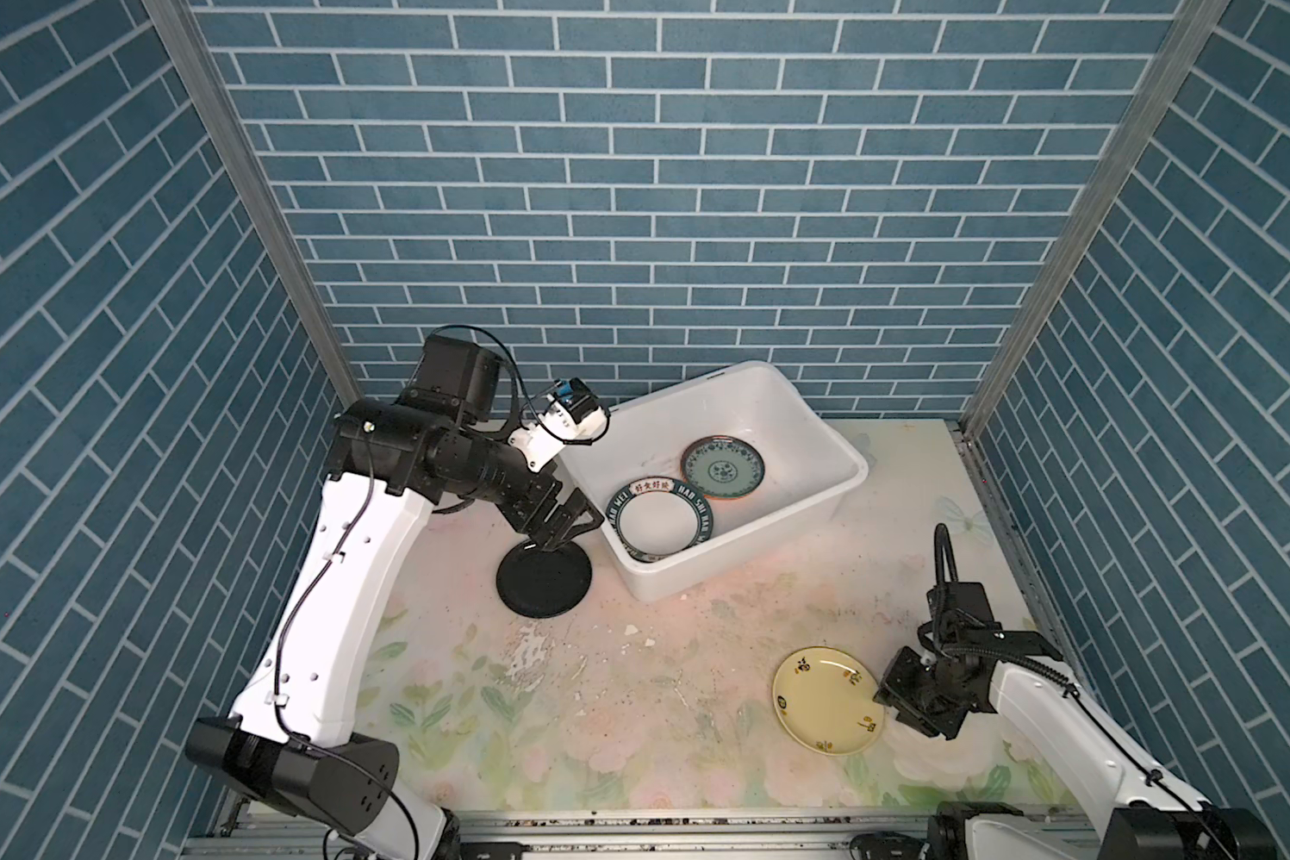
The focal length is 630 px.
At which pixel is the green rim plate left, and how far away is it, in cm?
(656, 520), 106.8 cm
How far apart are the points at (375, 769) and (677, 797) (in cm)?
46.5
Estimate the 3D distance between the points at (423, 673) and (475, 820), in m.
0.215
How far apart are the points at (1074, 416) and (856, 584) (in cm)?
42.3
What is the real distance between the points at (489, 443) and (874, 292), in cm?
75.8
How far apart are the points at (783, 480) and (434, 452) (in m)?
0.802
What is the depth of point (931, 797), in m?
0.813
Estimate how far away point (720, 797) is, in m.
0.810
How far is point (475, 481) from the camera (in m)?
0.556
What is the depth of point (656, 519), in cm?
106.8
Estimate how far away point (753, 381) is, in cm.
112.5
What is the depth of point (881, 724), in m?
0.857
